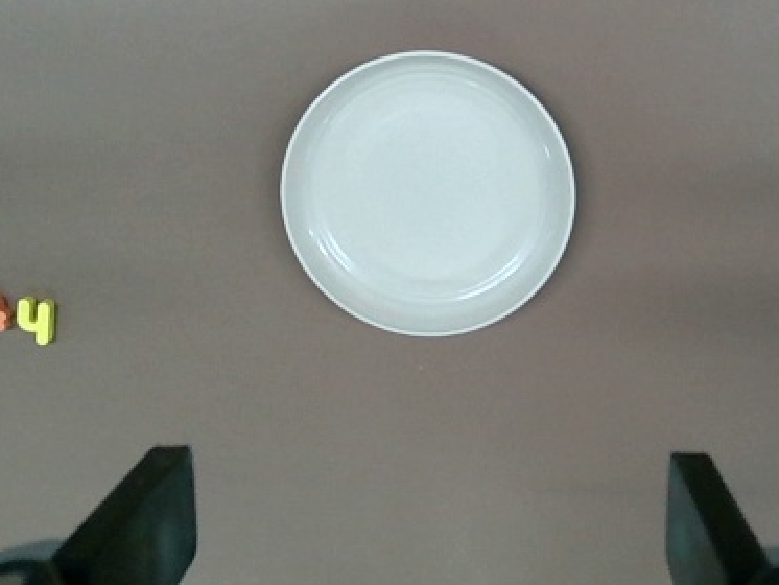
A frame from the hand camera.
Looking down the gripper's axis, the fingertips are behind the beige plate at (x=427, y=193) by 16.0 inches.
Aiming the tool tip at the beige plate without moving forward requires 1.2 inches to the left and 0.0 inches up.
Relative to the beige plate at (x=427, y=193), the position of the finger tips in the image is lower.
